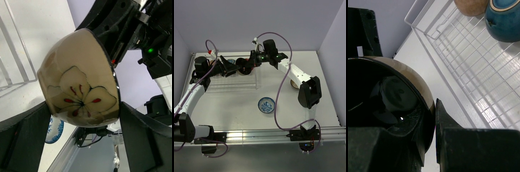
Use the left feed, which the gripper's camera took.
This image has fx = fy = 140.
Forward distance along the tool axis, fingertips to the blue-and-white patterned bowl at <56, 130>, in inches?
Looks like 4.0 in.
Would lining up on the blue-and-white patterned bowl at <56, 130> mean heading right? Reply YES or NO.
NO.
